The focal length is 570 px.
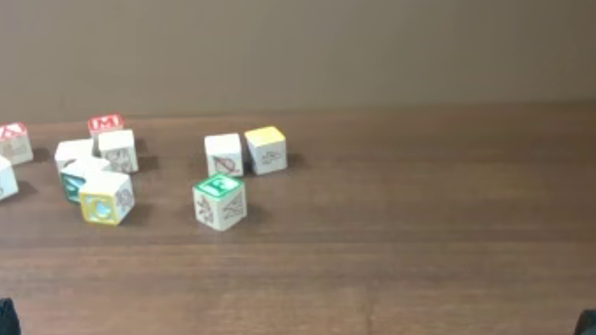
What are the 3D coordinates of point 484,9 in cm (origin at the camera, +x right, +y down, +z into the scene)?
(19.6, -16.6, 59.1)

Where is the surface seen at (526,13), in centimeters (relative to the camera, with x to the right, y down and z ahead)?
(24.2, -16.4, 59.5)

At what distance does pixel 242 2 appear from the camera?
578mm

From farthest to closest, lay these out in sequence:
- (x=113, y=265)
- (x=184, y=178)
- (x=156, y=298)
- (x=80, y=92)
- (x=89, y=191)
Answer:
(x=80, y=92) > (x=184, y=178) > (x=89, y=191) > (x=113, y=265) > (x=156, y=298)

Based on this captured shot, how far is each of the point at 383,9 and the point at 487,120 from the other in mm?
161

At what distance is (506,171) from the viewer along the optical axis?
1.684ft

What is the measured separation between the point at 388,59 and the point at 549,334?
34.7 centimetres

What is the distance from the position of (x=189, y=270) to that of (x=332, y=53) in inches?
11.98

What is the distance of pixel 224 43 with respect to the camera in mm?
599

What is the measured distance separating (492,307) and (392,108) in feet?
1.030

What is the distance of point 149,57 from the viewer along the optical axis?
60.2cm

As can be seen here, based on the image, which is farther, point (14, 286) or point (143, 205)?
point (143, 205)

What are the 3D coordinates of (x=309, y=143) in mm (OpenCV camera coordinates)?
(11, -24, 566)

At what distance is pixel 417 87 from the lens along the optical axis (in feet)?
2.073

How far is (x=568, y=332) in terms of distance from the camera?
13.72 inches

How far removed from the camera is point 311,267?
40.4 centimetres

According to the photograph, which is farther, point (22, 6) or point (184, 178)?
point (22, 6)

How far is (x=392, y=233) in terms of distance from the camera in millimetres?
438

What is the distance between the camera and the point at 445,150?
0.549 m

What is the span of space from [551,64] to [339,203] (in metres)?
0.322

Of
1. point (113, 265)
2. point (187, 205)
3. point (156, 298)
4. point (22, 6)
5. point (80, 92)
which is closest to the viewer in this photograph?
point (156, 298)

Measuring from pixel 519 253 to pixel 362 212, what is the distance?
4.72 inches
